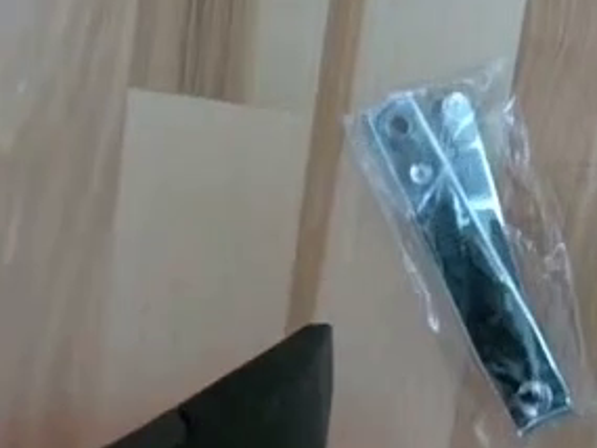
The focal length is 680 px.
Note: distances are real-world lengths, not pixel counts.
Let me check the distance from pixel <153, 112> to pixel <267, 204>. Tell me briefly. My estimate is 33 mm.
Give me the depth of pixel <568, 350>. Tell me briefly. 153 mm, roughly.
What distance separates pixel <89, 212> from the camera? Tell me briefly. It's 170 mm away.
